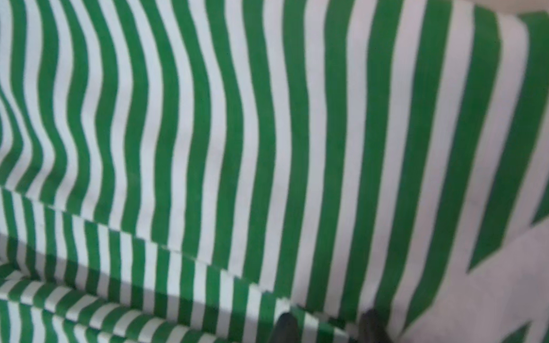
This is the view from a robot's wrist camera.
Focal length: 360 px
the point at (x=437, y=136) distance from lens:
7.6 centimetres
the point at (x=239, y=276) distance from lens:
10.8 centimetres
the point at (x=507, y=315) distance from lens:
8.3 centimetres
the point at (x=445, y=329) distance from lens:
8.8 centimetres
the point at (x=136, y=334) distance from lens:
12.6 centimetres
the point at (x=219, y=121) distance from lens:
9.6 centimetres
